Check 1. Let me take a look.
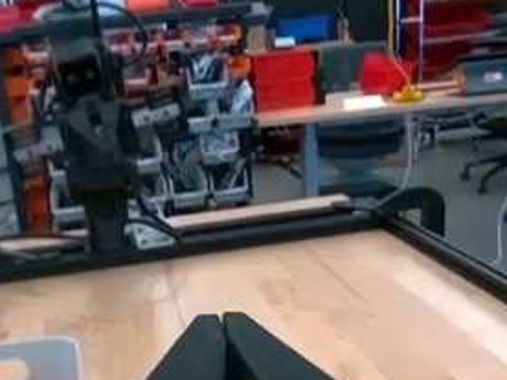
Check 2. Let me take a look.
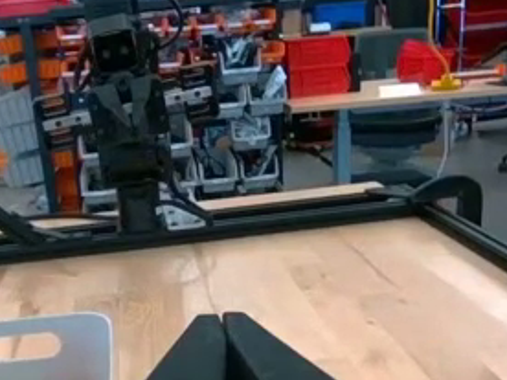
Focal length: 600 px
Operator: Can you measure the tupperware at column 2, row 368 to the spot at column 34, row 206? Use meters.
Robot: 2.67 m
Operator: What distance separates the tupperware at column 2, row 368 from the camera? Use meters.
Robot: 0.38 m
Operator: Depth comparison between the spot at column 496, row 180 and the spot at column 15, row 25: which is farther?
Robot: the spot at column 496, row 180
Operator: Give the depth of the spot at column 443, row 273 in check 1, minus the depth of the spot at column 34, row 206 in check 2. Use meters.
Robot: -2.21 m
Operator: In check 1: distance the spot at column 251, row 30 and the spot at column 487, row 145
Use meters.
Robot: 2.43 m
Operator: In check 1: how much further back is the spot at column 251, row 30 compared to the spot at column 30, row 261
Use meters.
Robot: 2.00 m
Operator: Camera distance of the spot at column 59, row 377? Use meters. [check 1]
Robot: 0.39 m
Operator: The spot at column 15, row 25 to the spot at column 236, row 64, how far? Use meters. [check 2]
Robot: 0.96 m
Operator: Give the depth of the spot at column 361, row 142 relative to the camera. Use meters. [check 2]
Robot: 2.96 m
